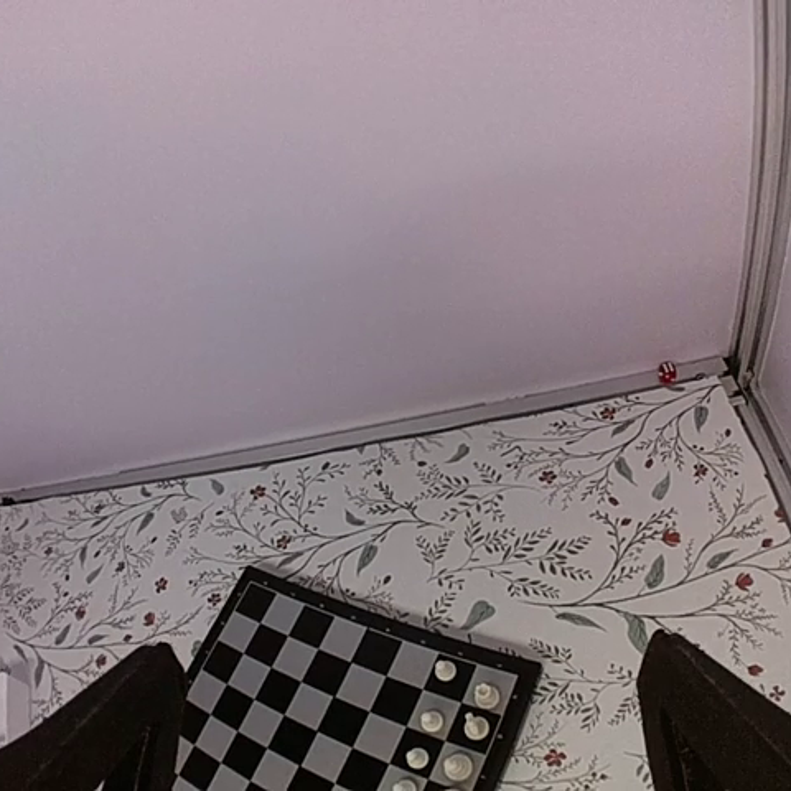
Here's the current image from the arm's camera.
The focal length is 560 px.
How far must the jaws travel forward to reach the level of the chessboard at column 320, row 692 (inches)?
Approx. 7.8 in.
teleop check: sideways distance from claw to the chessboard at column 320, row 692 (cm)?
It comes to 6.4 cm left.
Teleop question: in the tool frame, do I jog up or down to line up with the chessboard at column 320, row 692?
Move down.
